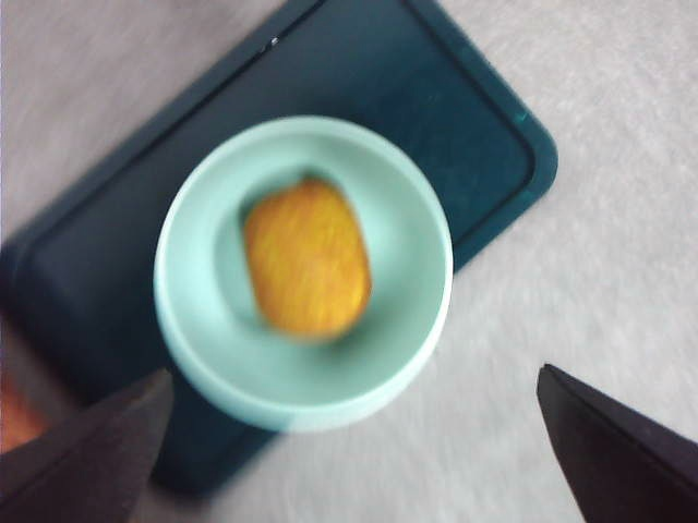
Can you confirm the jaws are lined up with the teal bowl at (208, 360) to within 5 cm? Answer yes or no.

No.

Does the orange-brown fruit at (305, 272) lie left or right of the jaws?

Left.

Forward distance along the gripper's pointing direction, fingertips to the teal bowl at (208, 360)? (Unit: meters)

0.078 m.

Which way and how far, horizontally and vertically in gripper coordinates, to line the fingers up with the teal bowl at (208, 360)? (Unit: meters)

0.064 m to the left, then 0.042 m down.

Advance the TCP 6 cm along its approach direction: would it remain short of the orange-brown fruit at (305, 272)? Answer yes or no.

Yes.

